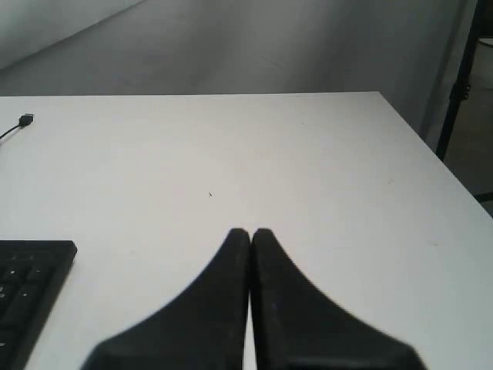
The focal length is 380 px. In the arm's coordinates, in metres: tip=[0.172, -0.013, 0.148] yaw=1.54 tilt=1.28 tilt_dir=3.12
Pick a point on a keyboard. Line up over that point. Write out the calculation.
Keyboard: pixel (35, 267)
Where the gripper would land: below the image
Offset right in the image: about -0.172 m
Offset up in the image: about 0.126 m
Image right, in the arm's axes = (cos(yaw), sin(yaw)) = (cos(1.54), sin(1.54)) = (0.031, 1.000)
Image up, in the arm's axes = (-sin(yaw), cos(yaw)) = (-1.000, 0.031)
Move = offset right * image right + offset up * image up = -0.172 * (0.031, 1.000) + 0.126 * (-1.000, 0.031) = (-0.131, -0.168) m
New position = tip + move = (0.172, -0.013) + (-0.131, -0.168) = (0.041, -0.181) m
Length of the move = sqrt((-0.131)^2 + (-0.168)^2) = 0.213 m
Lined up before the move (within 0.02 m)? 0.213 >= 0.02, so no
